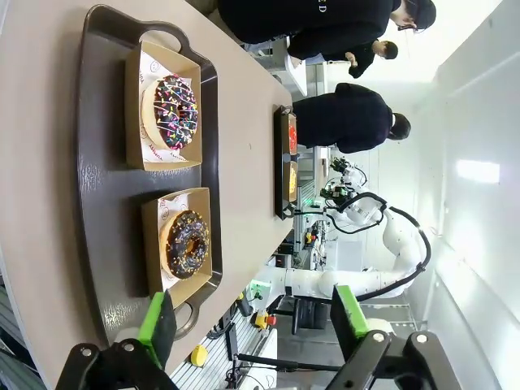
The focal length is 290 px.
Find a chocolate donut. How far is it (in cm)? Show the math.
Location: (188, 244)
Endpoints: (187, 210), (187, 278)
Span in the image = 278 − 210 = 68 px
Actual span ≈ 9.2 cm
Depth = focal length × actual span / span in the image = 290 × 9.2 / 68 = 39.2 cm
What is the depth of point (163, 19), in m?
0.35
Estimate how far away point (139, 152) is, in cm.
28.3
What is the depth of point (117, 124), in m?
0.29
